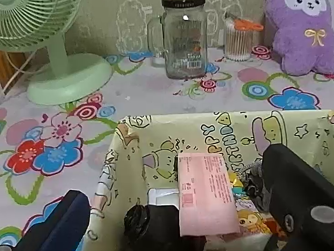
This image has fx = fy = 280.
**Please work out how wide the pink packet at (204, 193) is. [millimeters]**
About 38 mm across.

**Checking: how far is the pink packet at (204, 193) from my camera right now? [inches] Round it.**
About 8 in from the camera.

